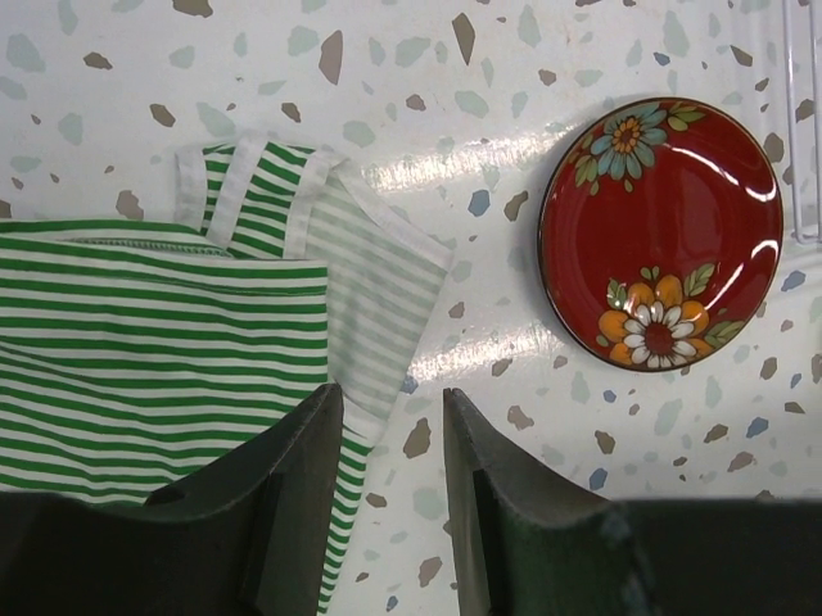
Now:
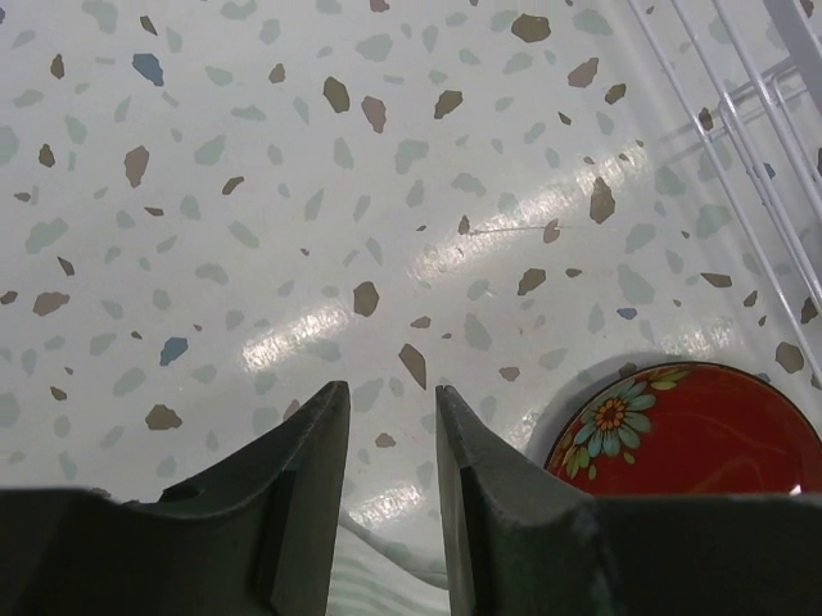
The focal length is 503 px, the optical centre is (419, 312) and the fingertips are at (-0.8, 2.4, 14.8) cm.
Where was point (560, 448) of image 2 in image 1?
[578, 146]
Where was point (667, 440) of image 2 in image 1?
[663, 181]
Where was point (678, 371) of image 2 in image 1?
[696, 111]
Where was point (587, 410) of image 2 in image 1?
[611, 119]
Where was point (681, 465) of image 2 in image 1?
[667, 208]
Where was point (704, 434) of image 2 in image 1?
[693, 185]
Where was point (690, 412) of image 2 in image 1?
[689, 160]
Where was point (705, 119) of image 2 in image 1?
out of view
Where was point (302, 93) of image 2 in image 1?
out of view
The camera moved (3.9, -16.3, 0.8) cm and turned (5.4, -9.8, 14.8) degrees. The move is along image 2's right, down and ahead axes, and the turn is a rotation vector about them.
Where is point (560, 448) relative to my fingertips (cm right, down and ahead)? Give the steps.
Match in image 1: (578, 146)
Lens distortion: small
With the camera's turn undone = (578, 146) rotated by (-5.4, 9.8, -14.8) degrees = (627, 141)
Shift in y = 141 − 448 = -307 px
Pixels from centre = 141 − 312 = -171 px
Depth = (focal length × move down − pixels from centre × move ahead) / shift = (503 × (-16.3) − (-171) × 0.8) / (-307) = (-8198.9 − (-136.8)) / (-307) = -8062.1 / (-307) = 26.3 cm
Right of the camera = (x − centre x) × depth / focal length = (560 − 419) × 26.3 / 503 = 7.4 cm
Down from the camera = (y − centre y) × depth / focal length = (448 − 312) × 26.3 / 503 = 7.1 cm
From the fingertips = (right, down, depth) − fingertips = (7.4, 7.1, 26.3) − (-0.8, 2.4, 14.8) = (8.2, 4.7, 11.5) cm
If I closed now, would that point be between the fingertips? no
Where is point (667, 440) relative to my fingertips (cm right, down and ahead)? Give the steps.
Match in image 1: (663, 181)
Lens distortion: small
With the camera's turn undone = (663, 181) rotated by (-5.4, 9.8, -14.8) degrees = (730, 147)
Shift in y = 147 − 440 = -293 px
Pixels from centre = 147 − 312 = -165 px
Depth = (focal length × move down − pixels from centre × move ahead) / shift = (503 × (-16.3) − (-165) × 0.8) / (-293) = (-8198.9 − (-132)) / (-293) = -8066.9 / (-293) = 27.5 cm
Right of the camera ≈ 13.7 cm
Down from the camera ≈ 7.1 cm
From the fingertips = (right, down, depth) − fingertips = (13.7, 7.1, 27.5) − (-0.8, 2.4, 14.8) = (14.5, 4.7, 12.7) cm
If I closed now, would that point be between the fingertips? no
